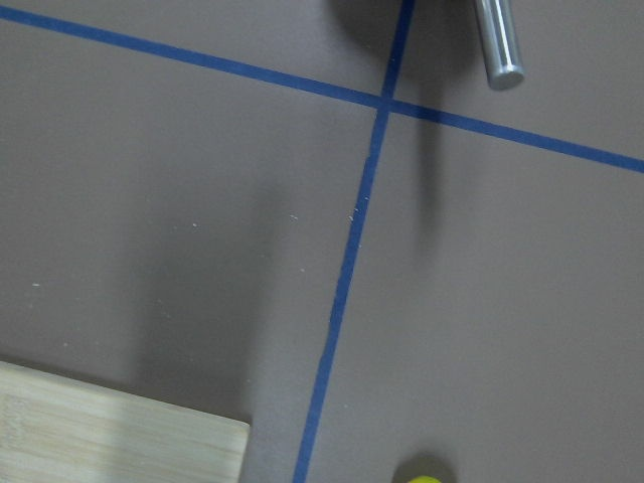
**Question:** Give the depth of the spot at (91, 259) relative to the camera.
**Answer:** It's about 36.2cm away.

**Question:** Could you work out the distance between the spot at (276, 68) and the spot at (91, 259)?
**Answer:** Around 20.8cm, point to point.

**Question:** The spot at (131, 325) — depth?
**Answer:** Roughly 36.0cm from the viewpoint.

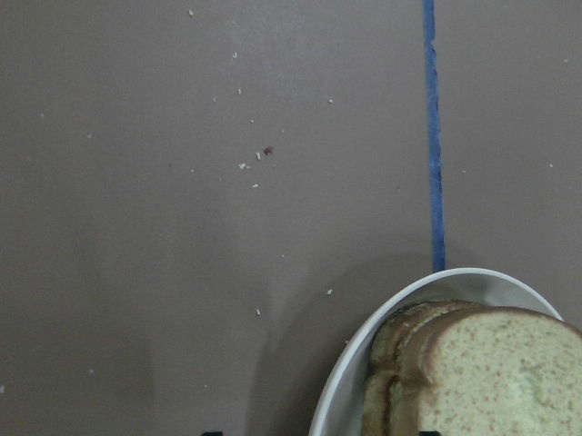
**Question:** Give the depth of the spot at (112, 44) relative to the camera.
**Answer:** It's about 19.0cm away.

**Question:** Could you work out the distance between the spot at (204, 121) and the spot at (326, 190)?
**Answer:** Around 7.2cm, point to point.

**Question:** The spot at (326, 190) — depth?
**Answer:** Roughly 22.7cm from the viewpoint.

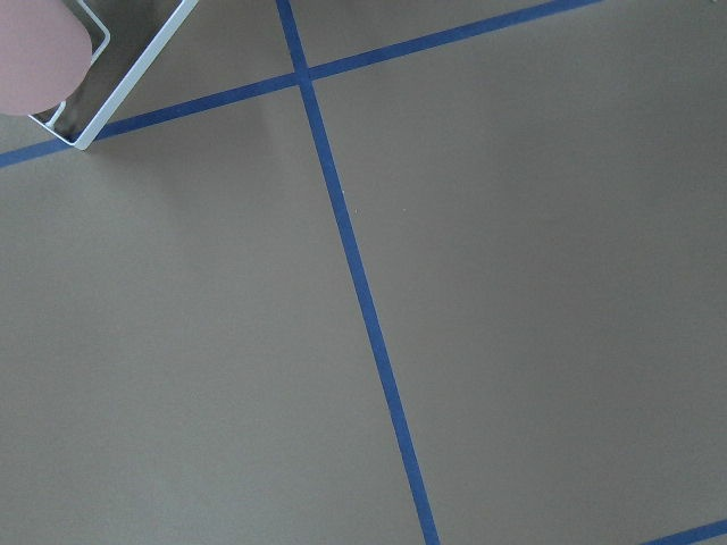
**Question:** Give the depth of the spot at (132, 161) relative to the camera.
**Answer:** It's about 38.9cm away.

**Question:** Could you work out the distance between the spot at (520, 404) and the spot at (281, 286)?
**Answer:** Around 19.5cm, point to point.

**Question:** The spot at (632, 252) — depth?
**Answer:** Roughly 38.8cm from the viewpoint.

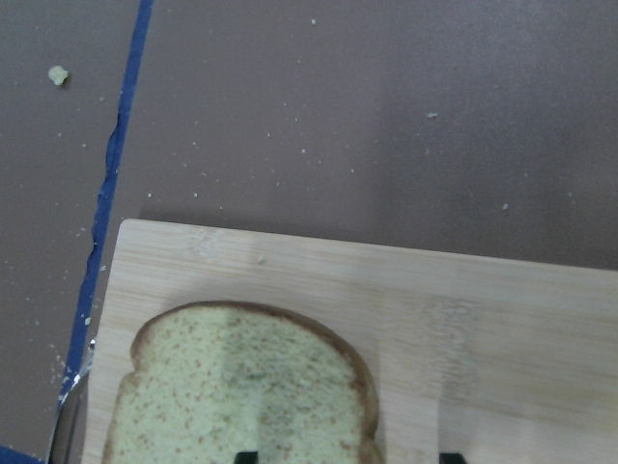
**Question:** Give the depth of the spot at (556, 387) relative to the camera.
**Answer:** It's about 15.5cm away.

**Question:** Could you work out the distance between the spot at (397, 220) and the spot at (547, 215)?
**Answer:** Around 5.9cm, point to point.

**Question:** The spot at (207, 132) — depth?
**Answer:** Roughly 23.7cm from the viewpoint.

